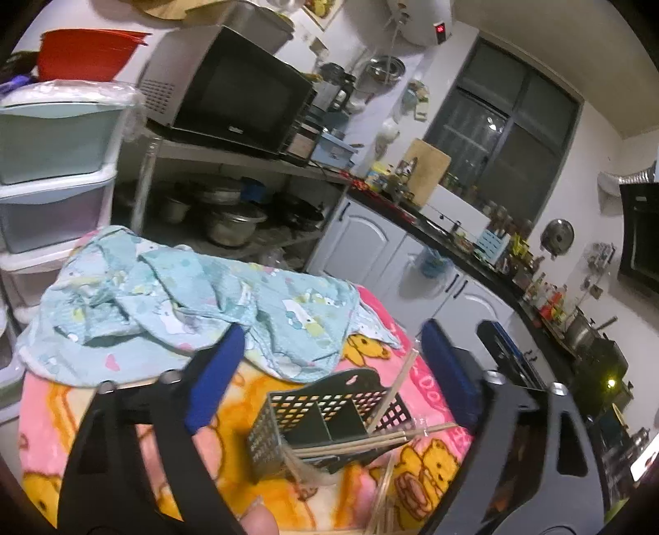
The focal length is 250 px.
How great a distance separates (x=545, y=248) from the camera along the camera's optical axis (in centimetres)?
146.1

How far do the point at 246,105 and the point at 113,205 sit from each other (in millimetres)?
522

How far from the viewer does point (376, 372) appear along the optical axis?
0.258 meters

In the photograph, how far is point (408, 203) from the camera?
183.8cm

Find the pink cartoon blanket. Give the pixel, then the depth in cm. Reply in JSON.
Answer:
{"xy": [428, 395], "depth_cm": 48.6}

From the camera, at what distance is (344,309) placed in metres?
0.591

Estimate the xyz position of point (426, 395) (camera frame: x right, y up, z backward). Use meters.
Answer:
(0.218, -0.301, -0.485)

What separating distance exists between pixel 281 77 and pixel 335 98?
389 millimetres

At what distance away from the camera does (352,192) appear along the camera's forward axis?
1.450 meters

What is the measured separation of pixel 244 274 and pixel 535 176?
7.259ft

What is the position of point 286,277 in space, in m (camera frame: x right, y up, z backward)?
(-0.106, -0.040, -0.621)

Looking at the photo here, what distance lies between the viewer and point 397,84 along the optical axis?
1424 mm

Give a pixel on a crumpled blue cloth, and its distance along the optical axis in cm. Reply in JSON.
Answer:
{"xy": [185, 305], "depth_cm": 34.6}

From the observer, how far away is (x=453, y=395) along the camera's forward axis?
0.081 metres

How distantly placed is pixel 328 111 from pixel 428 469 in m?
1.152

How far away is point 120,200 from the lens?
0.583m

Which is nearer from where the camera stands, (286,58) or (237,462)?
(237,462)

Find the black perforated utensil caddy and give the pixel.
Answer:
(330, 416)

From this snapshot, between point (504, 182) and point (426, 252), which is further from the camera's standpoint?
point (504, 182)

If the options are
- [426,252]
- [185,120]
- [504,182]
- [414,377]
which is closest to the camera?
[185,120]
